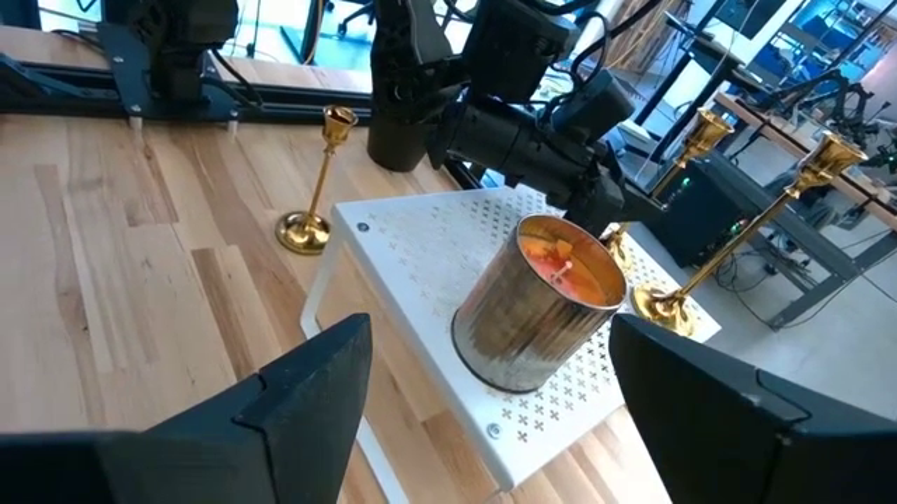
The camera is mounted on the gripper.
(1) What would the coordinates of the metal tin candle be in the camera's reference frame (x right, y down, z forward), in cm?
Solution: [4.7, 2.3, 23.8]
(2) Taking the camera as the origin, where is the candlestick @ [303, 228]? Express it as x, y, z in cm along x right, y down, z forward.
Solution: [-17.6, -2.6, 51.7]
